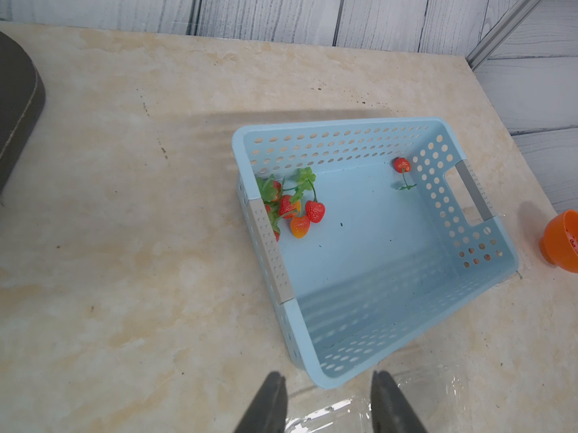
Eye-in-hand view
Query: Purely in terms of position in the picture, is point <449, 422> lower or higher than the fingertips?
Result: In the picture, point <449, 422> appears lower than the fingertips.
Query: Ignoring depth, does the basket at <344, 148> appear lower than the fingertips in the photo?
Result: No.
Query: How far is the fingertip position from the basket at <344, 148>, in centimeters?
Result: About 27 cm straight-line.
